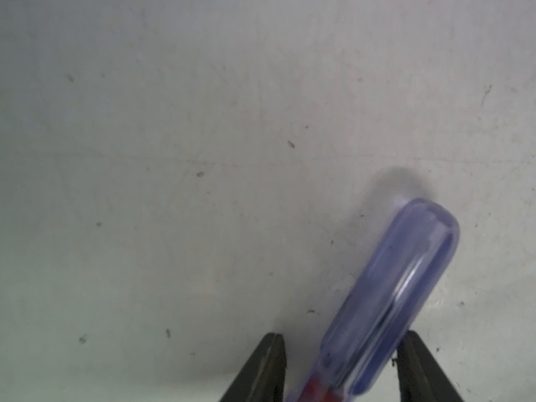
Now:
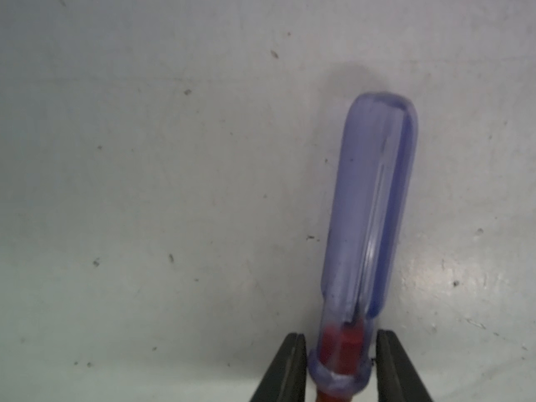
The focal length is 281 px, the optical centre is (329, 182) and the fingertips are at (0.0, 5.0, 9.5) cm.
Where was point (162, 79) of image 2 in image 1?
[173, 160]
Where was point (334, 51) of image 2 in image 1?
[347, 145]
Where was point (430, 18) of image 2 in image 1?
[434, 122]
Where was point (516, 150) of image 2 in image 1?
[496, 236]
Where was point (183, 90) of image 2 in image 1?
[196, 172]
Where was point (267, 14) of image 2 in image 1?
[287, 107]
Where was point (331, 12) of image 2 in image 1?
[348, 111]
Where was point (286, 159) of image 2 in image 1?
[295, 239]
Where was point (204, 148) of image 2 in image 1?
[213, 227]
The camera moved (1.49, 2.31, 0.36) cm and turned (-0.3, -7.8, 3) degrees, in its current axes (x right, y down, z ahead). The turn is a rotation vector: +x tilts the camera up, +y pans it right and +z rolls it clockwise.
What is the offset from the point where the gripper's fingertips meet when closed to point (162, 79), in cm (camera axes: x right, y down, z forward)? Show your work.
Match in image 1: (173, 160)
Lens distortion: small
Corrected for the turn = (173, 160) rotated by (0.3, 7.8, -3) degrees = (219, 167)
Disparity in y = 167 - 79 = 88 px
Pixels from centre = 167 - 182 = -15 px
Depth = (focal length * move down - pixels from centre * move ahead) / disparity = (281 * 2.31 - (-15) * 0.36) / 88 = (649.11 - (-5.4)) / 88 = 654.51 / 88 = 7.4 cm
Right of the camera = (x - centre x) * depth / focal length = (162 - 329) * 7.4 / 281 = -4.4 cm
Down from the camera = (y - centre y) * depth / focal length = (79 - 182) * 7.4 / 281 = -2.7 cm
From the fingertips = (right, down, depth) - fingertips = (-4.4, -2.7, 7.4) - (0.0, 5.0, 9.5) = (-4.4, -7.7, -2.1) cm
Between the fingers? no
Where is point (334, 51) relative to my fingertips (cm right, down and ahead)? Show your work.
Match in image 1: (347, 145)
Lens distortion: small
Corrected for the turn = (347, 145) rotated by (0.3, 7.8, -3) degrees = (384, 141)
Disparity in y = 141 - 51 = 90 px
Pixels from centre = 141 - 182 = -41 px
Depth = (focal length * move down - pixels from centre * move ahead) / disparity = (281 * 2.31 - (-41) * 0.36) / 90 = (649.11 - (-14.76)) / 90 = 663.87 / 90 = 7.4 cm
Right of the camera ~ 0.1 cm
Down from the camera ~ -3.2 cm
From the fingertips = (right, down, depth) - fingertips = (0.1, -3.2, 7.4) - (0.0, 5.0, 9.5) = (0.1, -8.2, -2.1) cm
Between the fingers? no
